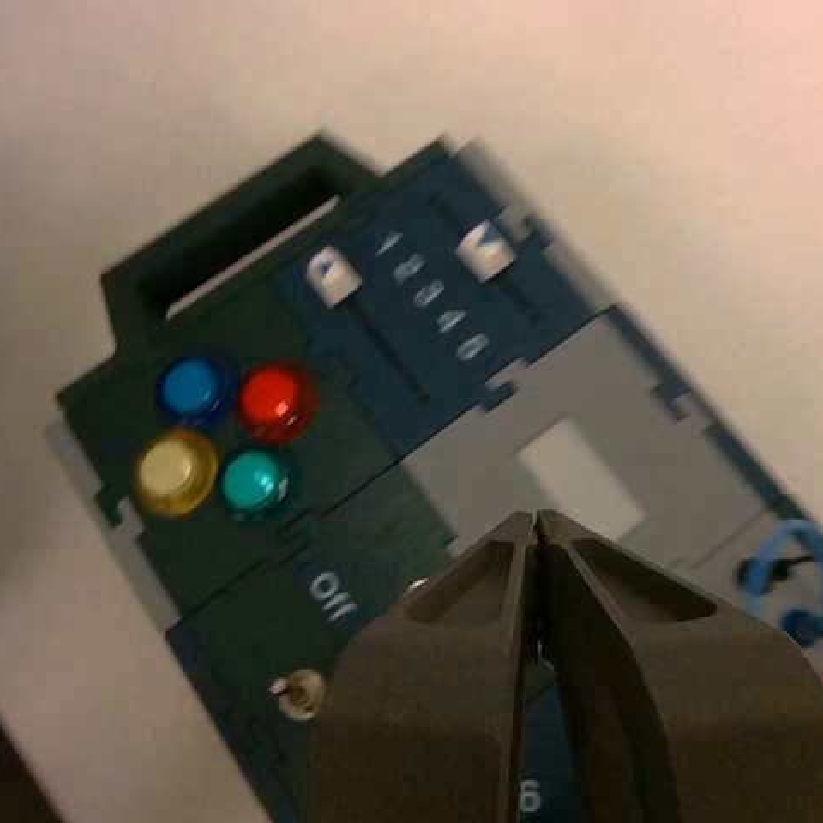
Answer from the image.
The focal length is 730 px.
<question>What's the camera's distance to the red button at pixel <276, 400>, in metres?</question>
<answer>Close to 0.282 m.</answer>
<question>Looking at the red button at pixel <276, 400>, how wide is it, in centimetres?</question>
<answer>Best guess: 2.8 cm.</answer>
